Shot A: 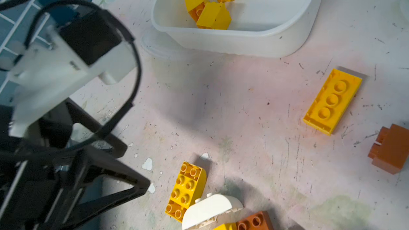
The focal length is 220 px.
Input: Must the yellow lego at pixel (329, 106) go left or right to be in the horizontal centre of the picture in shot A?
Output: left
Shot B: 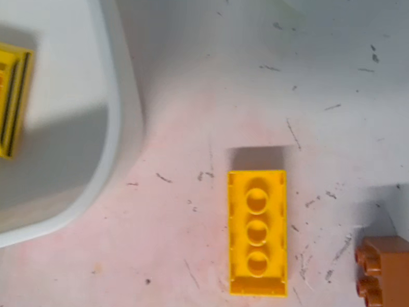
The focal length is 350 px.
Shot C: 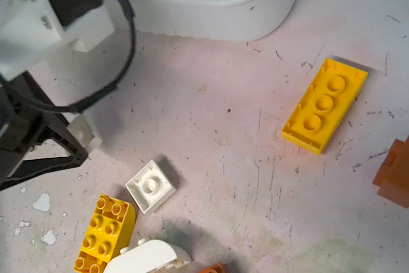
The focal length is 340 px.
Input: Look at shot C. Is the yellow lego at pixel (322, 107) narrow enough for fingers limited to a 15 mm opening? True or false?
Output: false
